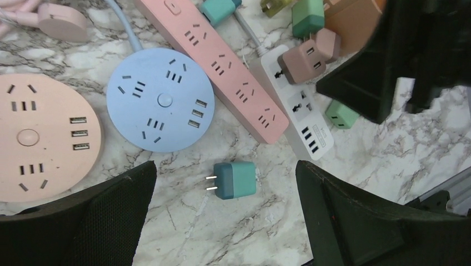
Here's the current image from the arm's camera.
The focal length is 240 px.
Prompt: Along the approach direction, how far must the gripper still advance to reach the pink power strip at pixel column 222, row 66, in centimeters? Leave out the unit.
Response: 16

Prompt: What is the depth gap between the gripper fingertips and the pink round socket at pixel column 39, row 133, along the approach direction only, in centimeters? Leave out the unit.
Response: 5

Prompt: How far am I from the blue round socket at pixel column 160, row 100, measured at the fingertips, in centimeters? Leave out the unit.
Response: 13

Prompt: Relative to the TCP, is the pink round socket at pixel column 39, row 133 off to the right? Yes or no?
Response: No.

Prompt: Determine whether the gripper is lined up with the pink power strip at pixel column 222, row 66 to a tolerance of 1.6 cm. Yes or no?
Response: No.

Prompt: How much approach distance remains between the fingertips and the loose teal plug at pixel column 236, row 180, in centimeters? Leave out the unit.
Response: 6

